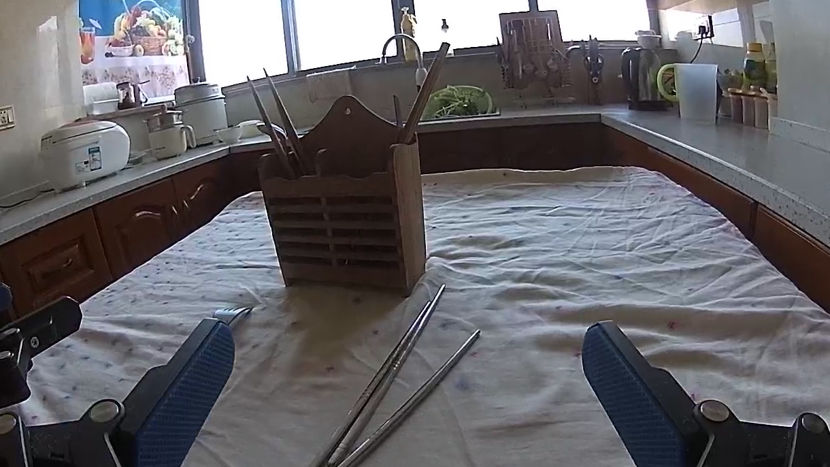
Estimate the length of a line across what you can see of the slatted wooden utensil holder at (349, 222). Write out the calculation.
Actual size: about 18.7 cm
Edges: (335, 101), (347, 285)
Size in pixels = sqrt((347 - 335)^2 + (285 - 101)^2) = 184 px
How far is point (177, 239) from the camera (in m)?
1.288
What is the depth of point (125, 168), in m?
1.385
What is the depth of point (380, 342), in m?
0.311
